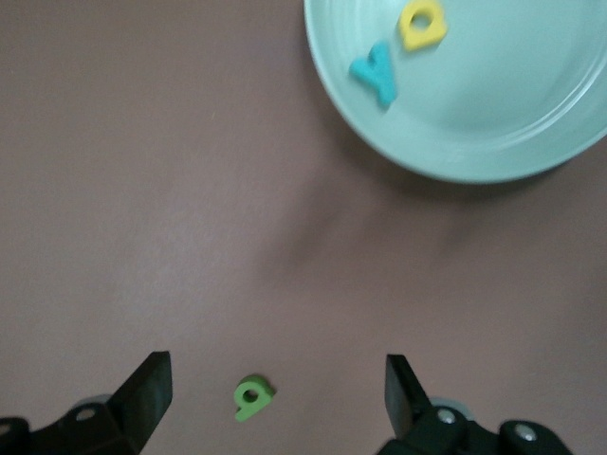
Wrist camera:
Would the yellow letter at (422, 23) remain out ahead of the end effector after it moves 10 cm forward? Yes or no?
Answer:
no
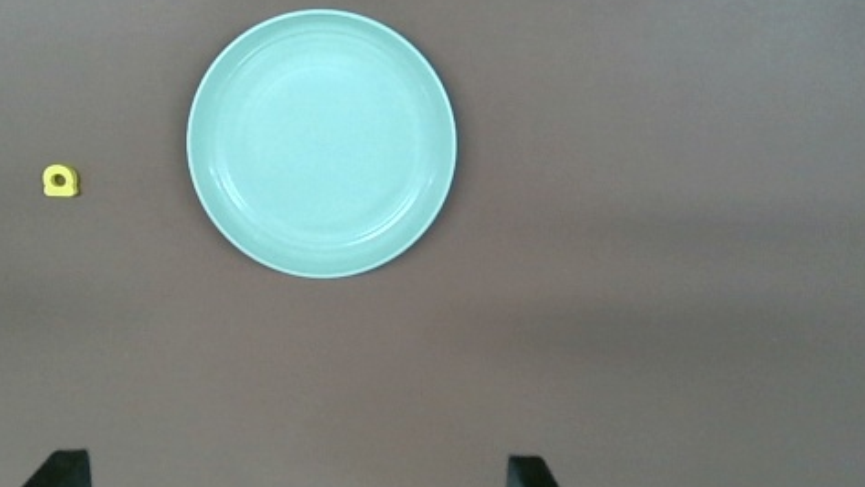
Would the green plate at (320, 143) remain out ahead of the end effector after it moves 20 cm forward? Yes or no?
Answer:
yes
